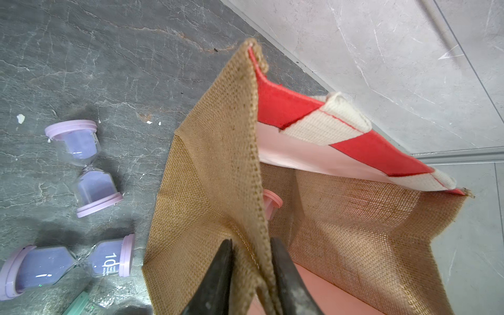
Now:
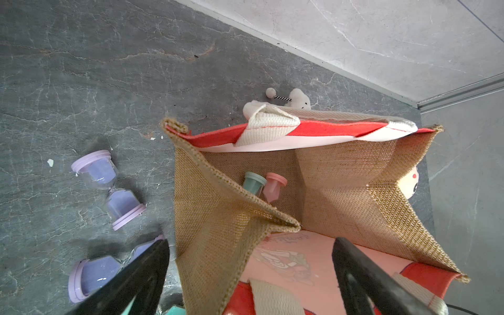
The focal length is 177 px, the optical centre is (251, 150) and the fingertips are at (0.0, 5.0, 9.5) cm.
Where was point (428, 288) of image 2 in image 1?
out of view
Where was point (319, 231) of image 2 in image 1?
[306, 266]
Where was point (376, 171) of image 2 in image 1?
[396, 221]
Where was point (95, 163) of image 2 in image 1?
[76, 133]
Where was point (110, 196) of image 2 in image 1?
[84, 176]
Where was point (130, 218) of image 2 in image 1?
[101, 206]
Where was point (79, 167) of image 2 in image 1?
[55, 133]
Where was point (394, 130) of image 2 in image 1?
[435, 181]
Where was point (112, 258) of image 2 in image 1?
[65, 251]
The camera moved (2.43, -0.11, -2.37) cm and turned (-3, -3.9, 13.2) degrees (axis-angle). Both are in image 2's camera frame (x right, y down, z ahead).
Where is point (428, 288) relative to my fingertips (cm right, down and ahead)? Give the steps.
Same point in image 1: out of view, so can't triangulate
Depth ≈ 14.5 cm
Right of the camera ≈ 14.6 cm
Down from the camera ≈ 10.7 cm
From the fingertips = (right, down, depth) − fingertips = (14.6, 10.7, 14.5) − (0.0, 5.0, 9.5) = (14.6, 5.7, 5.0) cm
If I closed now, would that point be between the fingertips? no
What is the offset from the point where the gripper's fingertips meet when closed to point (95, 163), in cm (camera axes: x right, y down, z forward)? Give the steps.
Same point in image 1: (76, 133)
Lens distortion: small
Corrected for the turn = (76, 133) rotated by (3, 3.9, -13.2) degrees = (98, 162)
Disparity in x = 98 − 95 = 3 px, too small to triangulate
Depth ≈ 23.6 cm
Right of the camera = (x − centre x) × depth / focal length = (95 − 251) × 23.6 / 177 = -20.8 cm
Down from the camera = (y − centre y) × depth / focal length = (163 − 150) × 23.6 / 177 = 1.7 cm
From the fingertips = (right, down, depth) − fingertips = (-20.8, 1.7, 23.6) − (0.0, 5.0, 9.5) = (-20.8, -3.3, 14.1) cm
If I closed now, would that point be between the fingertips? no
